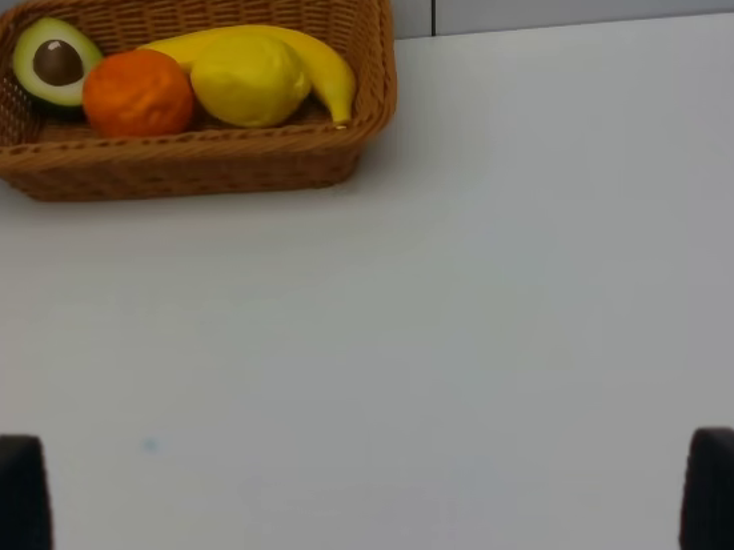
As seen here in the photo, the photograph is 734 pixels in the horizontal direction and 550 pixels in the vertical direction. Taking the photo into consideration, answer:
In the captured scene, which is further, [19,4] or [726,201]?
[19,4]

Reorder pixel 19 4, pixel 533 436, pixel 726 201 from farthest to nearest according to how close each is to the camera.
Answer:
pixel 19 4 → pixel 726 201 → pixel 533 436

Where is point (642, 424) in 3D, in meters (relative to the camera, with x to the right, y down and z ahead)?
(0.140, 0.076, 0.417)

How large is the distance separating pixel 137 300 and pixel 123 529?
15.1 cm

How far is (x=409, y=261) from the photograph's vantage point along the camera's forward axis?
1.655 ft

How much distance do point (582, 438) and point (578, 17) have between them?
0.393 meters

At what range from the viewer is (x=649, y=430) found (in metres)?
0.415

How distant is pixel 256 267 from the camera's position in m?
0.510

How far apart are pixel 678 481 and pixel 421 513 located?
0.409ft

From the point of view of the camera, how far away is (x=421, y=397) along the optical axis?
1.431 ft

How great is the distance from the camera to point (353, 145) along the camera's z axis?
49.8 cm

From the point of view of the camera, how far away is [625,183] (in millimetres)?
538

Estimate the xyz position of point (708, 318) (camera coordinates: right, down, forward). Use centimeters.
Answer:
(19.1, 2.5, 45.9)

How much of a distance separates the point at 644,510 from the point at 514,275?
0.517ft

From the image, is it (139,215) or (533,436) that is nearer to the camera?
(533,436)

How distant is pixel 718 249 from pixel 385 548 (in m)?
0.272

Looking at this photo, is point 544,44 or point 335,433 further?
point 544,44

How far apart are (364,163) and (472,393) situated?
206mm

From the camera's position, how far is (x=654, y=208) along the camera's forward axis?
0.520 meters

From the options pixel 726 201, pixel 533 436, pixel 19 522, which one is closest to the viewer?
pixel 19 522

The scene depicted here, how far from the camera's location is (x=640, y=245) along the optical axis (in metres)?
0.500

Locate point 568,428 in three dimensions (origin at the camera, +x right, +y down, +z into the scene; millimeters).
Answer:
(103, 79, 418)

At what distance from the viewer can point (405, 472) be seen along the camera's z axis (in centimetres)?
40.7
